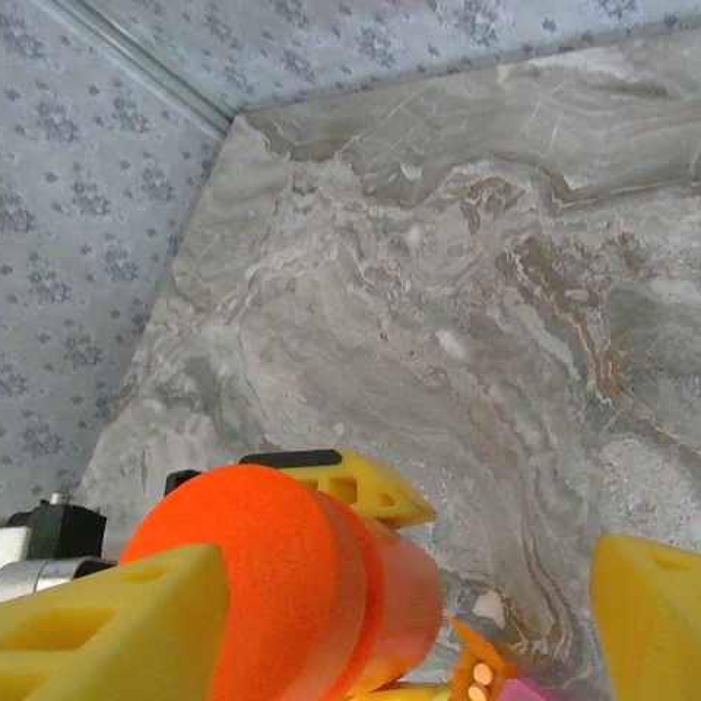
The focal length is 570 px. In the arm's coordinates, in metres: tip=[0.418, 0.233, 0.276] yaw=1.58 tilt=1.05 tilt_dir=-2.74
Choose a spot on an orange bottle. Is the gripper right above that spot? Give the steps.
Orange bottle: pixel (336, 599)
Spot straight below the gripper: (694, 615)
Error right in the image ≈ -0.020 m
Error up in the image ≈ -0.004 m
Image right, in the arm's axes = (cos(yaw), sin(yaw)) = (cos(1.58), sin(1.58)) = (-0.009, 1.000)
Image up, in the arm's axes = (-sin(yaw), cos(yaw)) = (-1.000, -0.009)
Move = error right · image right + error up · image up = -0.020 · (-0.009, 1.000) + (-0.004) · (-1.000, -0.009) = (0.004, -0.020) m
Target = tip + move = (0.418, 0.233) + (0.004, -0.020) = (0.422, 0.213) m
Distance to move = √(0.004² + (-0.020)²) = 0.02040 m
Lined up (within 0.02 m)? 0.02040 ≥ 0.02, so no
